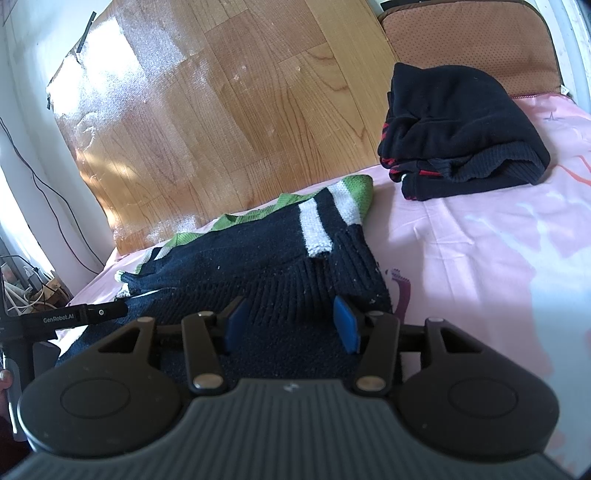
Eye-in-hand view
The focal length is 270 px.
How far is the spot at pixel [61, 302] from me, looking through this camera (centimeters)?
60.9 centimeters
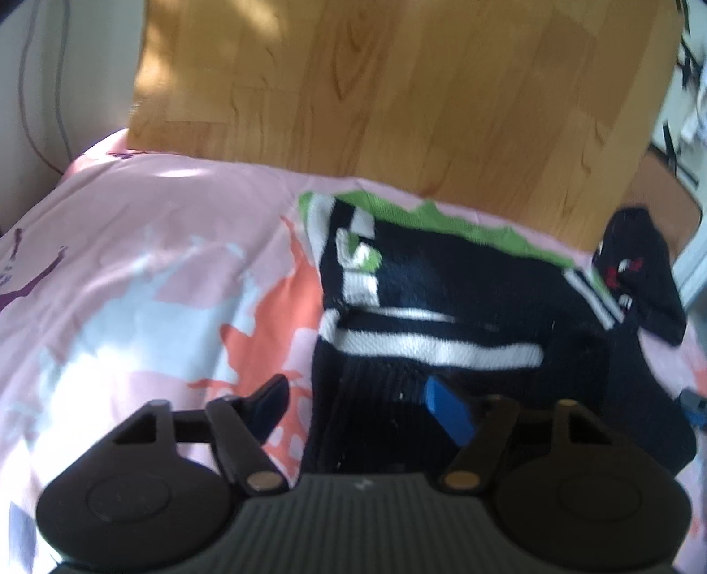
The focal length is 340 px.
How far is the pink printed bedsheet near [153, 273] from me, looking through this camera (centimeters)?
20.6 centimeters
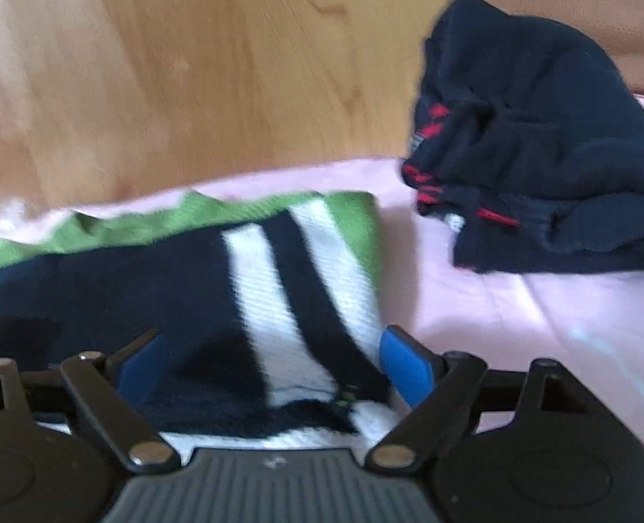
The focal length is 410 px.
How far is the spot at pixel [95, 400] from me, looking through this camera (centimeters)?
6.8 centimeters
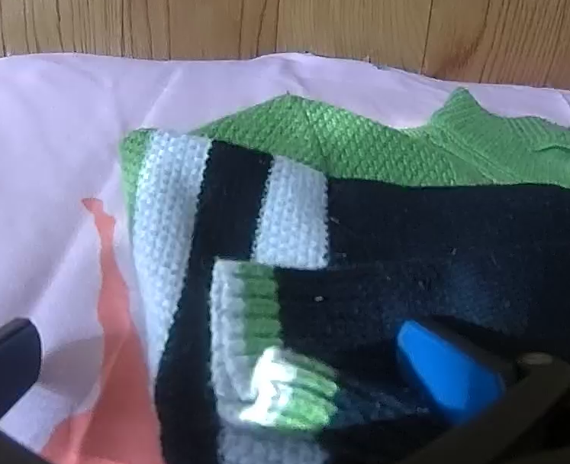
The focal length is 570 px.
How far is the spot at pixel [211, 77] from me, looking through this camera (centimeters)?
27.5 centimeters
